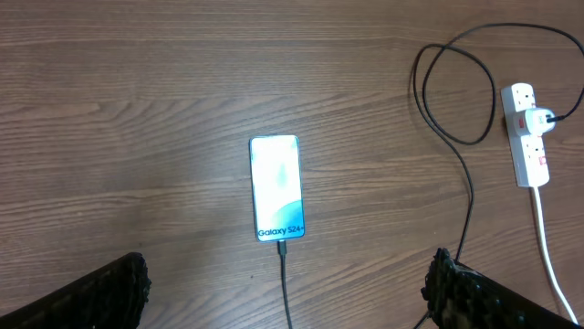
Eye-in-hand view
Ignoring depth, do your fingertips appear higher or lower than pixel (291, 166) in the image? Lower.
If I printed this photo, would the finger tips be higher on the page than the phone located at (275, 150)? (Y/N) N.
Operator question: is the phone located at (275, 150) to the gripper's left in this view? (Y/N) Y.
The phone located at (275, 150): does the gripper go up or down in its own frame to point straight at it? down
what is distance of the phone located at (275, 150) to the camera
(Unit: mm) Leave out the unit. 455
